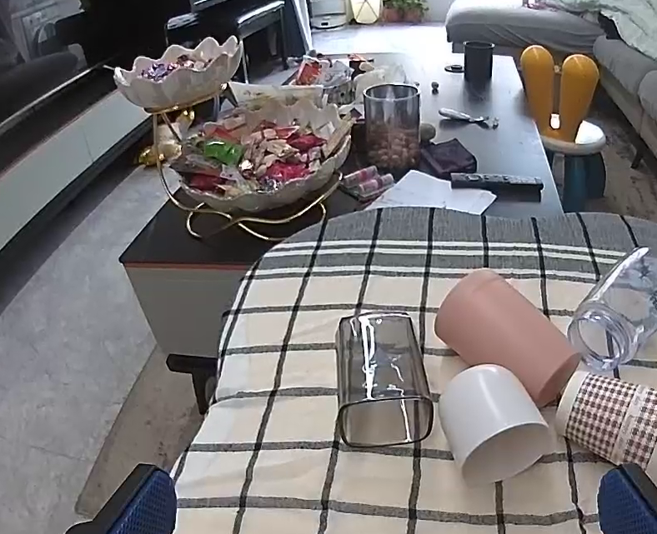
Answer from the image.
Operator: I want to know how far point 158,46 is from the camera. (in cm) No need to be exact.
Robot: I'd estimate 219 centimetres.
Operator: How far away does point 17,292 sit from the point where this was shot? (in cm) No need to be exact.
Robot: It's 148 centimetres away.
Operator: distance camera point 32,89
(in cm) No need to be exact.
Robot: Maybe 176 centimetres.
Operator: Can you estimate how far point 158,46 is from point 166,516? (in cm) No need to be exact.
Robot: About 250 centimetres.
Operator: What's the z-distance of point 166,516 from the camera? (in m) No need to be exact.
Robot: About 0.10 metres.
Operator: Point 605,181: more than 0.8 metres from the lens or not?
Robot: Yep.
